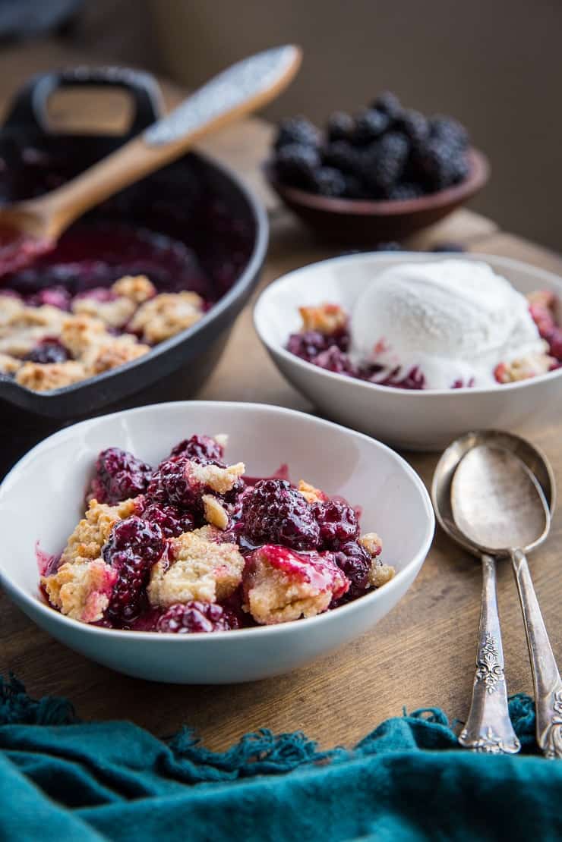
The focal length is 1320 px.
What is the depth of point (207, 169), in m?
0.678
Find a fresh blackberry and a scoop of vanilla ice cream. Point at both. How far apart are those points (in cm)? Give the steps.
Fresh blackberry: pixel (131, 565), depth: about 42.2 cm
Scoop of vanilla ice cream: pixel (443, 322), depth: about 52.5 cm
Gap across the image: about 14.1 cm
Depth gap = 52.5 - 42.2 = 10.3 cm
Total distance = sqrt(gap across the image^2 + depth gap^2) = sqrt(14.1^2 + 10.3^2) = 17.5 cm
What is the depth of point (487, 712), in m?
0.416
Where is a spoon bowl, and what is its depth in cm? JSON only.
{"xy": [453, 463], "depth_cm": 50.7}
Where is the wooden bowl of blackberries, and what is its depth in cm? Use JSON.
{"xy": [374, 171], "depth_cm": 67.7}
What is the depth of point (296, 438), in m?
0.487
